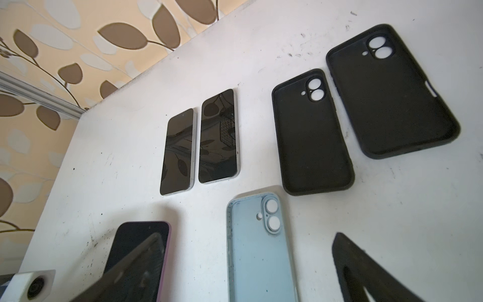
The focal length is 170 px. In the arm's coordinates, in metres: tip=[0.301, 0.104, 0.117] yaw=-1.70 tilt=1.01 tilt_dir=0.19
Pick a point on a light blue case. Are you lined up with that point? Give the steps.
Light blue case: at (260, 273)
Going straight down, the gripper lands at: (289, 240)
Error right in the image ≈ -0.036 m
Error up in the image ≈ -0.029 m
Image right, in the arm's axes = (cos(yaw), sin(yaw)) = (cos(-1.70), sin(-1.70)) = (-0.129, -0.992)
Image up, in the arm's axes = (-sin(yaw), cos(yaw)) = (0.992, -0.129)
Move = error right × image right + error up × image up = -0.036 × (-0.129, -0.992) + (-0.029) × (0.992, -0.129) = (-0.024, 0.039) m
Target = tip + move = (0.301, 0.104) + (-0.024, 0.039) = (0.277, 0.143) m
Length of the move = √((-0.024)² + 0.039²) = 0.046 m
Lined up (within 0.02 m)? 0.046 ≥ 0.02, so no
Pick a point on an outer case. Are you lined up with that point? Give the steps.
Outer case: at (401, 120)
Going straight down, the gripper lands at: (289, 240)
Error right in the image ≈ 0.125 m
Error up in the image ≈ 0.100 m
Image right, in the arm's axes = (cos(yaw), sin(yaw)) = (cos(-1.70), sin(-1.70)) = (-0.129, -0.992)
Image up, in the arm's axes = (-sin(yaw), cos(yaw)) = (0.992, -0.129)
Move = error right × image right + error up × image up = 0.125 × (-0.129, -0.992) + 0.100 × (0.992, -0.129) = (0.083, -0.137) m
Target = tip + move = (0.301, 0.104) + (0.083, -0.137) = (0.384, -0.033) m
Length of the move = √(0.083² + (-0.137)²) = 0.160 m
Lined up (within 0.02 m)? 0.160 ≥ 0.02, so no
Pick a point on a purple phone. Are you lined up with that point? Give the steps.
Purple phone: at (133, 232)
Going straight down, the gripper lands at: (289, 240)
Error right in the image ≈ -0.251 m
Error up in the image ≈ 0.012 m
Image right, in the arm's axes = (cos(yaw), sin(yaw)) = (cos(-1.70), sin(-1.70)) = (-0.129, -0.992)
Image up, in the arm's axes = (-sin(yaw), cos(yaw)) = (0.992, -0.129)
Move = error right × image right + error up × image up = -0.251 × (-0.129, -0.992) + 0.012 × (0.992, -0.129) = (0.044, 0.247) m
Target = tip + move = (0.301, 0.104) + (0.044, 0.247) = (0.345, 0.351) m
Length of the move = √(0.044² + 0.247²) = 0.251 m
Lined up (within 0.02 m)? 0.251 ≥ 0.02, so no
